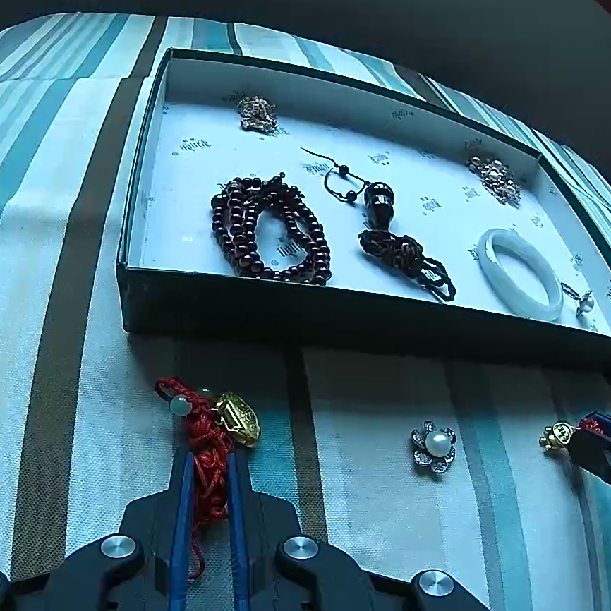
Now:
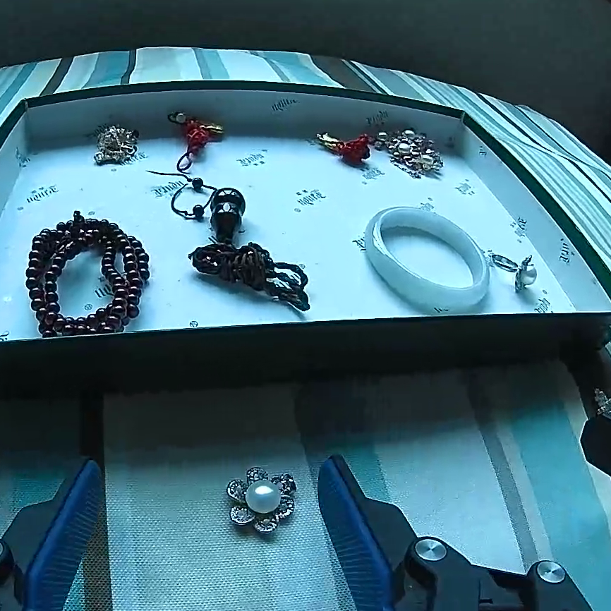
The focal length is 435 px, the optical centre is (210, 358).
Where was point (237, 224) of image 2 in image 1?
[391, 216]
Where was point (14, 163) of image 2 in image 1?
[159, 108]
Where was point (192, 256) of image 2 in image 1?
[360, 236]
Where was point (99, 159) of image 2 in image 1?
[245, 125]
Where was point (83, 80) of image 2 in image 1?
[186, 42]
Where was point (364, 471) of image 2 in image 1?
[493, 438]
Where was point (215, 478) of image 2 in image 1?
[396, 427]
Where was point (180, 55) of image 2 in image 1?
[281, 38]
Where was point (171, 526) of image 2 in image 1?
[370, 465]
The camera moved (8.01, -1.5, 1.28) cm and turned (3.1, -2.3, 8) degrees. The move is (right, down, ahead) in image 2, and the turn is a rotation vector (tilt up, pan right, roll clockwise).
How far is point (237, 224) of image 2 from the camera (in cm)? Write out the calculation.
Same point in image 1: (391, 216)
Lens distortion: too large to triangulate
Estimated depth: about 19.4 cm
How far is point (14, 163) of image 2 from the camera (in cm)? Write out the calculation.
Same point in image 1: (159, 108)
Lens distortion: too large to triangulate
Estimated depth: about 22.9 cm
